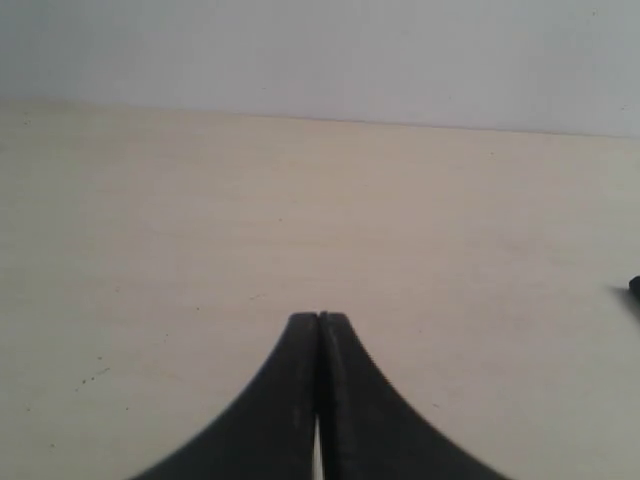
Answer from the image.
Determine whether the point at (262, 382) or the point at (400, 40) is closer to the camera. Answer: the point at (262, 382)
Determine whether the point at (252, 41) or the point at (488, 207) is closer to the camera. Answer: the point at (488, 207)
Determine whether the point at (422, 109) or the point at (286, 169) is closer to the camera. Answer: the point at (286, 169)
Measure how far the point at (400, 40) and the point at (488, 207) are from each other. Answer: approximately 24.4 cm
Give the 3D distance separating the point at (264, 55) and the point at (262, 382). Answer: approximately 58.7 cm
Work out how far the point at (264, 55) is from the camera's viewpoint. Answer: approximately 62.0 cm
I'm wondering how far the point at (286, 169) is from the point at (252, 41). Answer: approximately 18.2 cm
